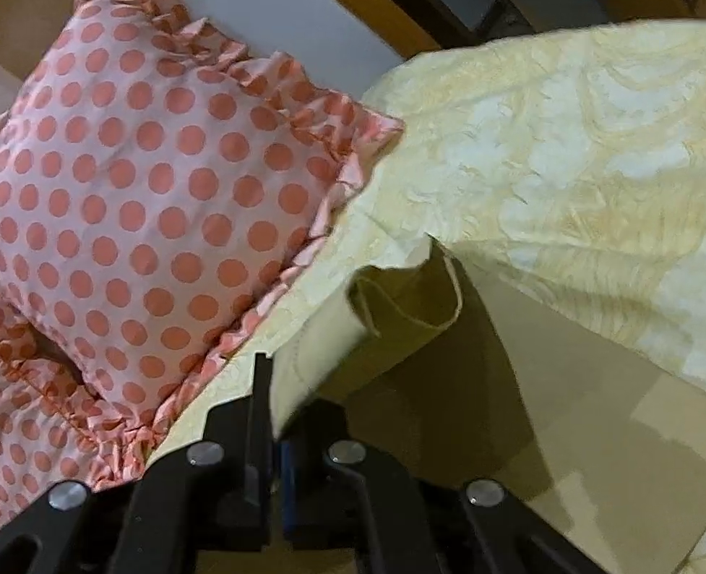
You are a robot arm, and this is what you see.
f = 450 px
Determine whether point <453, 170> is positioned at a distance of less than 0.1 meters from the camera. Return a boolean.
false
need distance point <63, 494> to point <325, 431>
0.057 meters
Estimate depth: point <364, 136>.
0.388 meters
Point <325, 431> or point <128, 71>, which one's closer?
point <325, 431>
